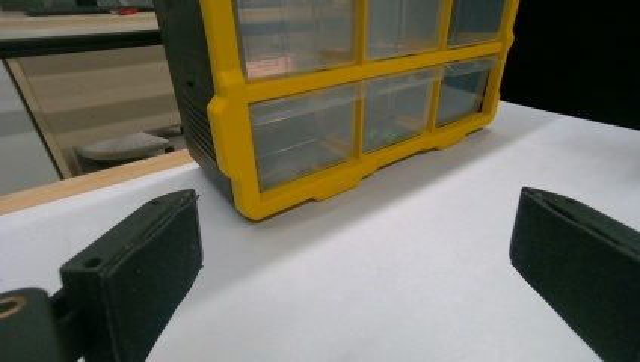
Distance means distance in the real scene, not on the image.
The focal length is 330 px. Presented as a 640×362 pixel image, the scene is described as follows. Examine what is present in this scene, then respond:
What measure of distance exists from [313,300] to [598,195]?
307mm

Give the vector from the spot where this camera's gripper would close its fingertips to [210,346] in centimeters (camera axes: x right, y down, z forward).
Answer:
(-7.5, 9.0, 7.9)

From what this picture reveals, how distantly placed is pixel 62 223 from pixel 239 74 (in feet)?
0.74

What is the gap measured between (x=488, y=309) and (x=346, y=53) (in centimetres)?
22.8

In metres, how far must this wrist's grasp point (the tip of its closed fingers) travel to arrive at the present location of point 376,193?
0.23

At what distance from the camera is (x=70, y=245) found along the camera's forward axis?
274mm

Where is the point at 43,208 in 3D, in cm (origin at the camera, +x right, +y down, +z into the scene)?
(-27.6, 2.8, 32.3)

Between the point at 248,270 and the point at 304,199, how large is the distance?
0.297 feet

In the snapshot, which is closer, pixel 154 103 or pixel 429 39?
pixel 429 39

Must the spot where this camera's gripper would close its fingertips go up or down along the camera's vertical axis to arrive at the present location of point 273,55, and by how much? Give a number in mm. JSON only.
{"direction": "up", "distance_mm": 103}

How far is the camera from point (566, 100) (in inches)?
30.14

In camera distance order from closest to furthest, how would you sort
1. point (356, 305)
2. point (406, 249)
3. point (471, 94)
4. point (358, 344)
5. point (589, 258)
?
point (589, 258) → point (358, 344) → point (356, 305) → point (406, 249) → point (471, 94)

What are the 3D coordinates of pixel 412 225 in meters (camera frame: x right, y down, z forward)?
(0.081, 0.039, 0.289)

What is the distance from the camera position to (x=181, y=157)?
422 mm

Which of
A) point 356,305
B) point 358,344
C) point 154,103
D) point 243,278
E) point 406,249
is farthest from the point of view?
point 154,103

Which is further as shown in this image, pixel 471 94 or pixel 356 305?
pixel 471 94

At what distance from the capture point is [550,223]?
78 millimetres

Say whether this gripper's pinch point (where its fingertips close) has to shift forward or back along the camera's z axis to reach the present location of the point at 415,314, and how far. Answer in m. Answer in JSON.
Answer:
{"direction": "forward", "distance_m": 0.096}

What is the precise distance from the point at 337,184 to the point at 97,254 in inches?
10.79

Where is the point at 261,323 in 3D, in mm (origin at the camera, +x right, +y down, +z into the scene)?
(-37, 90, 205)

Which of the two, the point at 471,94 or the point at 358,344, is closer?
the point at 358,344

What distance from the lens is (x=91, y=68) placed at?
1082 mm

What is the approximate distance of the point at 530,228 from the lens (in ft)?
0.28

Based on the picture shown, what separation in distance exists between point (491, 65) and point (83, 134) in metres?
1.29

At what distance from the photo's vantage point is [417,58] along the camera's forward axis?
0.34 m

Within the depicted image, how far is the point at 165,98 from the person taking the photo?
49.33 inches

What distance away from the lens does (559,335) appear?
0.637ft
